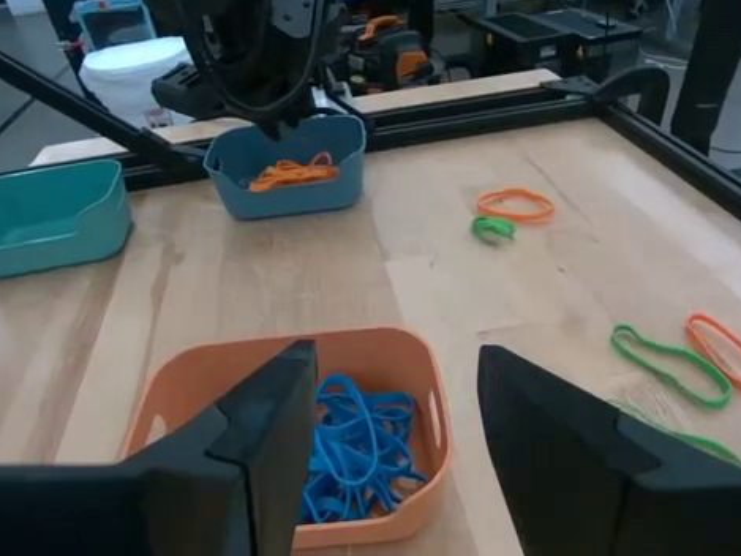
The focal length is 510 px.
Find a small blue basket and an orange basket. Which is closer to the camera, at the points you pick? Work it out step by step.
Small blue basket: at (245, 152), depth ≈ 54.9 cm
Orange basket: at (378, 356), depth ≈ 29.8 cm
Compare the depths: 29.8 < 54.9
Closer: orange basket
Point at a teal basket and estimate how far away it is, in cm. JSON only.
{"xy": [41, 218], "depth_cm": 52.9}
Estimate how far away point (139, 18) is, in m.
2.228
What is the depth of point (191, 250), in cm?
47.7
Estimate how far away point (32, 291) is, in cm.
45.3
